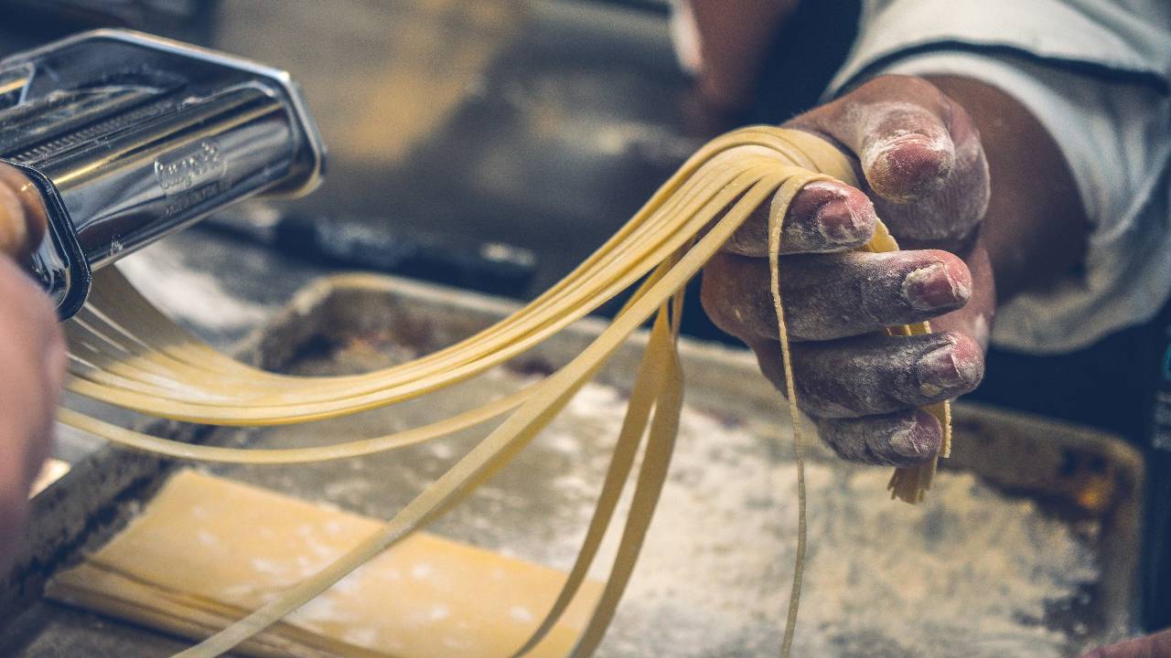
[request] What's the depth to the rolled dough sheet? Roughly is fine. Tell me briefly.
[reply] Maybe 506 millimetres.
